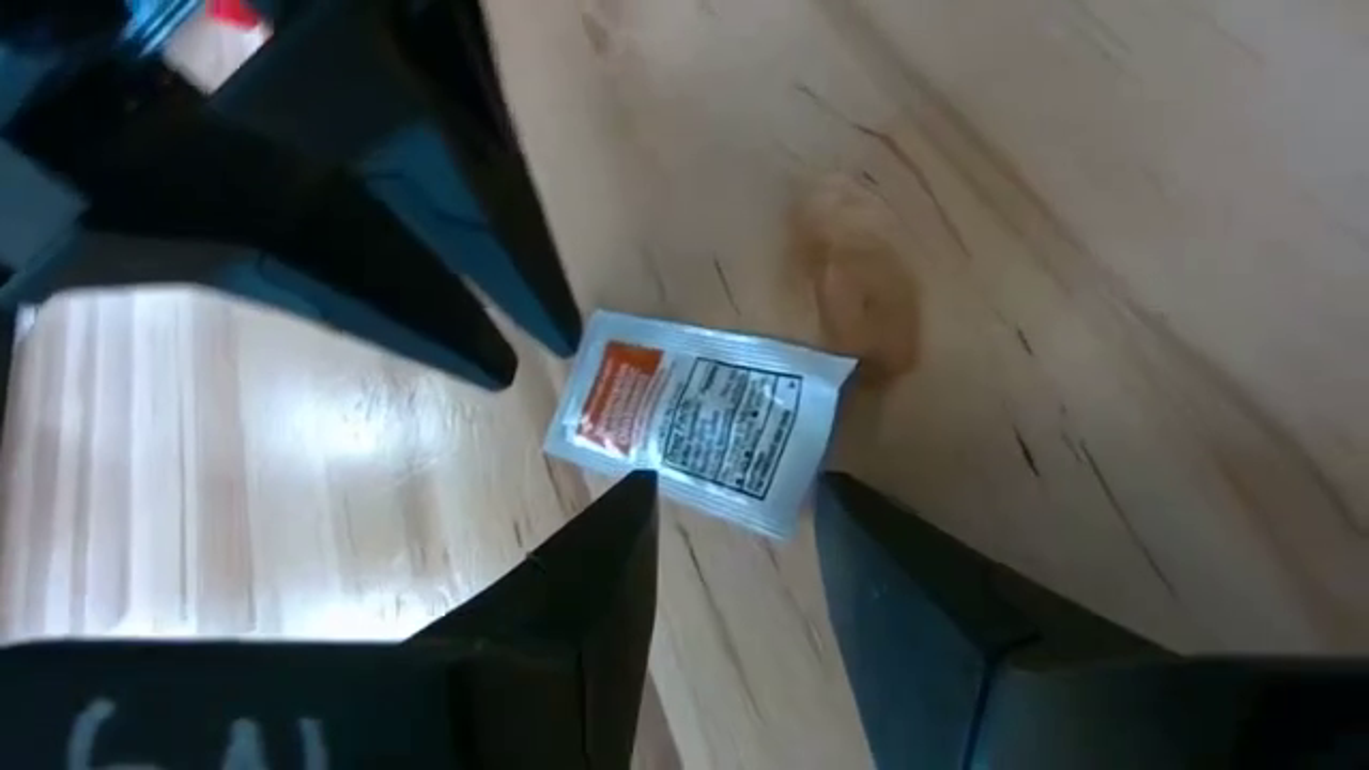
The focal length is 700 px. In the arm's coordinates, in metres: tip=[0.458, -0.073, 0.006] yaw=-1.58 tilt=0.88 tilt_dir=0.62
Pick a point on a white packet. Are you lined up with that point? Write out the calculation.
White packet: pixel (700, 405)
Spot straight below the gripper: (753, 512)
Offset right in the image ≈ -0.002 m
Offset up in the image ≈ 0.015 m
Image right, in the arm's axes = (cos(yaw), sin(yaw)) = (cos(-1.58), sin(-1.58)) = (-0.009, -1.000)
Image up, in the arm's axes = (-sin(yaw), cos(yaw)) = (1.000, -0.009)
Move = offset right × image right + offset up × image up = -0.002 × (-0.009, -1.000) + 0.015 × (1.000, -0.009) = (0.015, 0.002) m
Target = tip + move = (0.458, -0.073) + (0.015, 0.002) = (0.473, -0.071) m
Length of the move = √(0.015² + 0.002²) = 0.015 m
Lined up (within 0.02 m)? 0.015 < 0.02, so yes
